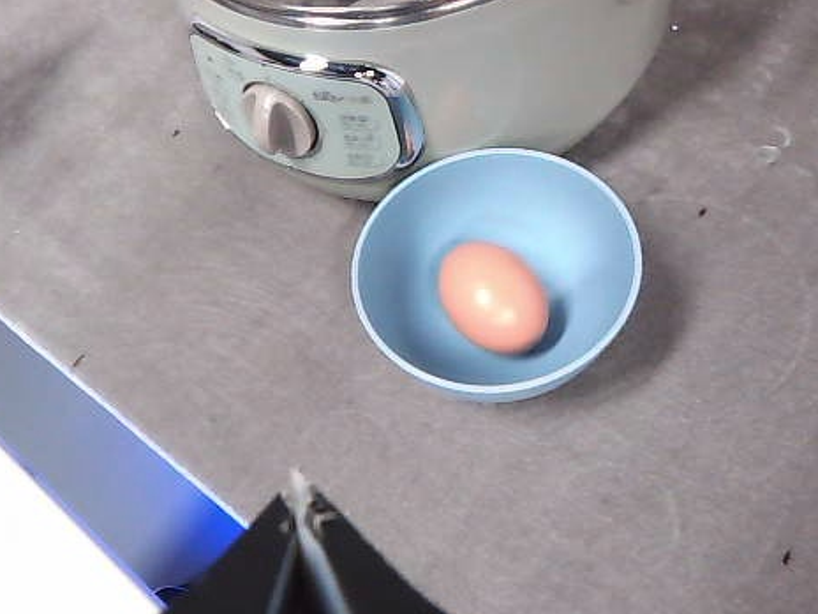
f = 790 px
**Question:** With respect to the image's vertical axis, is the bowl @ x=402, y=314 displaced down or up from the steamer?
**Answer:** Down.

**Question:** Is the egg less than 7 centimetres wide from edge to edge?
**Answer:** Yes.

**Question:** Toward the egg, does the steamer need to move up or down in the image?
**Answer:** Down.

